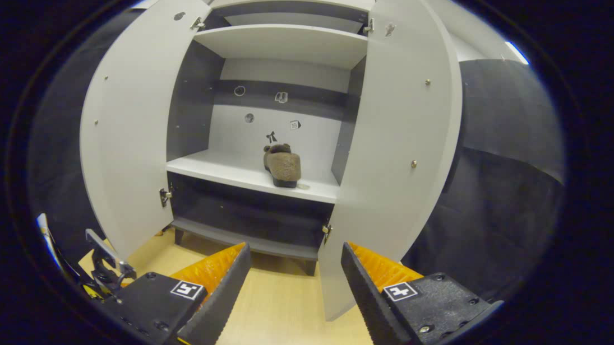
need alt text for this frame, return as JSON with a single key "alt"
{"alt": "Wrist camera view of a two-jaw gripper facing an open white and grey cabinet with a brown object on a shelf"}
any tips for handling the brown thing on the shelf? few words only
Grip gently around its middle, lift clear of the shelf.
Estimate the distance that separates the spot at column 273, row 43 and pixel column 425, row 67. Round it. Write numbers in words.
nineteen inches
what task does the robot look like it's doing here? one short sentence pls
It seems to be picking an item from, or placing one in, an open cabinet.
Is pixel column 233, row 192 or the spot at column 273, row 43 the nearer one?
the spot at column 273, row 43
